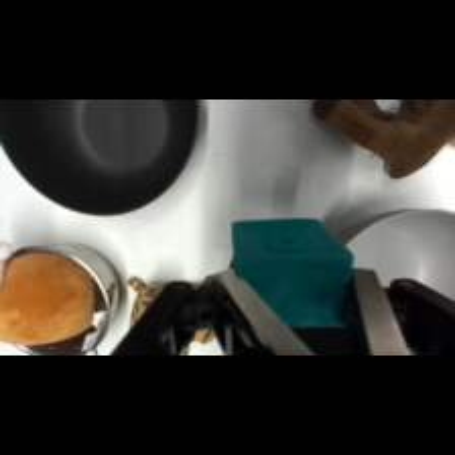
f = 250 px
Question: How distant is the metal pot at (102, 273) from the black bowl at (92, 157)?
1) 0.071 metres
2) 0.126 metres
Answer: 2)

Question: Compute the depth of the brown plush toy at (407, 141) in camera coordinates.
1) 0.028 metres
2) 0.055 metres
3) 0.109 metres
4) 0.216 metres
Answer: 4)

